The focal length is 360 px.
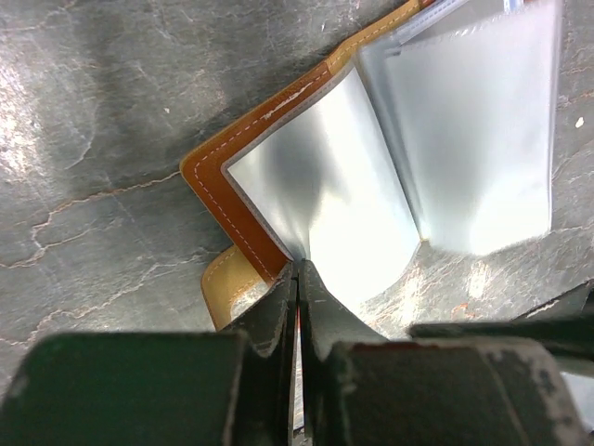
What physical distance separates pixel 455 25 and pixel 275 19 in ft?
0.235

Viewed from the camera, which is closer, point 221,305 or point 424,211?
point 221,305

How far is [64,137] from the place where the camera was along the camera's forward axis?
9.9cm

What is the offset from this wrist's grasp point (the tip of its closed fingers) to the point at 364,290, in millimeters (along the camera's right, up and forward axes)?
(32, -12, 26)

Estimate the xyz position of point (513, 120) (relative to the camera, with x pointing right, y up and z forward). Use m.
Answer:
(0.100, 0.049, 0.170)

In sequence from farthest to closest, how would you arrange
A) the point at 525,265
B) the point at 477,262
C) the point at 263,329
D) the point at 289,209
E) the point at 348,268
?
the point at 525,265, the point at 477,262, the point at 348,268, the point at 289,209, the point at 263,329

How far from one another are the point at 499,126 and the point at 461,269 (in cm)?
8.8

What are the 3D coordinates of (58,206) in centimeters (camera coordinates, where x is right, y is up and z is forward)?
(-7.1, 0.5, 10.5)

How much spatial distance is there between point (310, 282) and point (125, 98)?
0.077m

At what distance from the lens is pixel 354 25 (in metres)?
0.124

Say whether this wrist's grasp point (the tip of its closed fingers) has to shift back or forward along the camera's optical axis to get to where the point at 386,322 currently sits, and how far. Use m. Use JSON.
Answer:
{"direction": "forward", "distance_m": 0.054}

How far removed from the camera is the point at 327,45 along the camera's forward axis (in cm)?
12.2

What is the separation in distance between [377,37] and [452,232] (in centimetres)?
10.1

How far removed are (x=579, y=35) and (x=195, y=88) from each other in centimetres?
19.3

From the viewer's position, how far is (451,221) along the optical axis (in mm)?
177

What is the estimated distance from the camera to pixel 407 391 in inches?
1.21

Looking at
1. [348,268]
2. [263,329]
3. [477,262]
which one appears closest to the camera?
[263,329]

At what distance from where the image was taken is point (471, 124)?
15.8cm

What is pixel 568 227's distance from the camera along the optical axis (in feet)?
0.854

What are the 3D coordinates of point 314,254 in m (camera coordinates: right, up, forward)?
(0.005, -0.012, 0.151)

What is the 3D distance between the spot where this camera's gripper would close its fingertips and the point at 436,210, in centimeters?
7.4

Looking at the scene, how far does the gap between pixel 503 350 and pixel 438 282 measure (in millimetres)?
189

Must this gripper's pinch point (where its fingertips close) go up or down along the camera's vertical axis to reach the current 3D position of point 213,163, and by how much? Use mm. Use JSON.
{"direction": "up", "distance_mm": 39}

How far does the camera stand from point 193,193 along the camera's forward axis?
12.2 centimetres

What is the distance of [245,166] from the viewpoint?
0.397ft

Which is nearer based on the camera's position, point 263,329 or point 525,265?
point 263,329

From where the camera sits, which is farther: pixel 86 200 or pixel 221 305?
pixel 221 305
